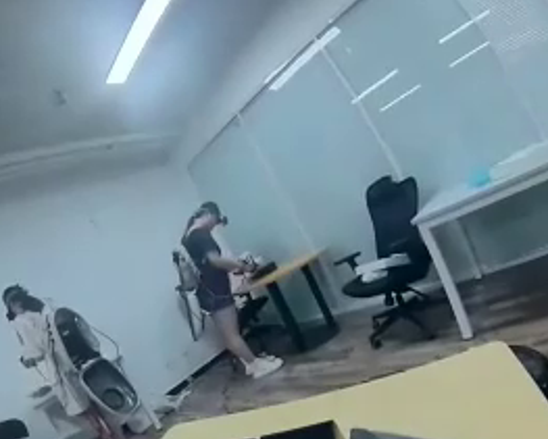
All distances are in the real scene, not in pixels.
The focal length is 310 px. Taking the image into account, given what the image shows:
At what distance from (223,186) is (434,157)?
2280 mm

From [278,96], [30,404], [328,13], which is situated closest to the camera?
[30,404]

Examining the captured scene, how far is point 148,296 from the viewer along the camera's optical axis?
3.186 m

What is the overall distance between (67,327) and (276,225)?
229.4 cm

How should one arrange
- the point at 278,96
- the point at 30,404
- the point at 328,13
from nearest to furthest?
the point at 30,404 → the point at 328,13 → the point at 278,96

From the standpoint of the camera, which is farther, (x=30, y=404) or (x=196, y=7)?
(x=196, y=7)

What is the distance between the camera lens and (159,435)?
6.851 ft

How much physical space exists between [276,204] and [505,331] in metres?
2.391

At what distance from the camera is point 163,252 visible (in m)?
3.538

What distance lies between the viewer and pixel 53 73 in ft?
9.240

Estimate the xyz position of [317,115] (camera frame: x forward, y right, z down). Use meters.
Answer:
(2.928, 0.408, -0.955)

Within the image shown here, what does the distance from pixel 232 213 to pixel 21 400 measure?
9.778 feet

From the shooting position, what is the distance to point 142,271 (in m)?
3.263

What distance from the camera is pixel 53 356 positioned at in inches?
65.33

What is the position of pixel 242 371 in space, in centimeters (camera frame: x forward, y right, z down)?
(276.5, -27.2, 144.7)

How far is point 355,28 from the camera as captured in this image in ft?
8.372

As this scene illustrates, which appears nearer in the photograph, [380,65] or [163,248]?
[380,65]

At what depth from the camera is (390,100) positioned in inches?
99.95

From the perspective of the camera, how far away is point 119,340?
9.037 ft

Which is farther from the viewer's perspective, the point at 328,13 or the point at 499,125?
the point at 328,13

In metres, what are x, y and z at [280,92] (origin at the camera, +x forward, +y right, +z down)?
(3.087, 0.079, -1.243)

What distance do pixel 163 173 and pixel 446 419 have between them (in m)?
4.181

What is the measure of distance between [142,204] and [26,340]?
7.380 feet
